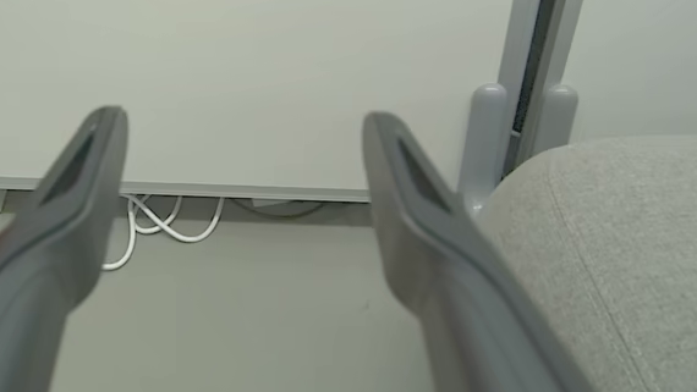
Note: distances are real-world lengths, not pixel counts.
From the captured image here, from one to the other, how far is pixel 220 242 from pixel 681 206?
1.927 ft

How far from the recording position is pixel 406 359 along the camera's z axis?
71.7cm

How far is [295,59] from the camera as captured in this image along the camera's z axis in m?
0.695

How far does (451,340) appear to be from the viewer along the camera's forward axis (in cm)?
7.6

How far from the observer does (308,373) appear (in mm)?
687

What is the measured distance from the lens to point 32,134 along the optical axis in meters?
0.739

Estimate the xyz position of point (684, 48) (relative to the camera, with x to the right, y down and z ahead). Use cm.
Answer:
(37.6, -16.9, 71.7)

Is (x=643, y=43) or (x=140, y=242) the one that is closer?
(x=643, y=43)

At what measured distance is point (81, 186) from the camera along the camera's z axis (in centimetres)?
8.3

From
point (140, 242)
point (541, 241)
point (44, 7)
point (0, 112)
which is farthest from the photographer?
point (140, 242)

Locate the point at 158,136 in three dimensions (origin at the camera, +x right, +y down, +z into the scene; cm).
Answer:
(-24.8, -7.5, 75.1)

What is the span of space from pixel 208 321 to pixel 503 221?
1.376 feet

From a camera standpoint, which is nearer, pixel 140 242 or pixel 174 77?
pixel 174 77

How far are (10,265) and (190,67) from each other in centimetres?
66.2

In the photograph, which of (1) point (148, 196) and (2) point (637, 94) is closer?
(2) point (637, 94)

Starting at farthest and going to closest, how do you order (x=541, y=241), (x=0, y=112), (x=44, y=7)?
(x=0, y=112)
(x=44, y=7)
(x=541, y=241)

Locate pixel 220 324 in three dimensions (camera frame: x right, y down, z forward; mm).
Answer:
(-154, 151, 725)

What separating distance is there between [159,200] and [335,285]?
0.300 metres

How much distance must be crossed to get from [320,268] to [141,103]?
317 mm

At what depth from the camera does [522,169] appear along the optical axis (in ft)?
1.547

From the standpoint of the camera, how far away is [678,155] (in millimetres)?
424

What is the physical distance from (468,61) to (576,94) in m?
0.137

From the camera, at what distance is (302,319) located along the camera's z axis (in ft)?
2.444
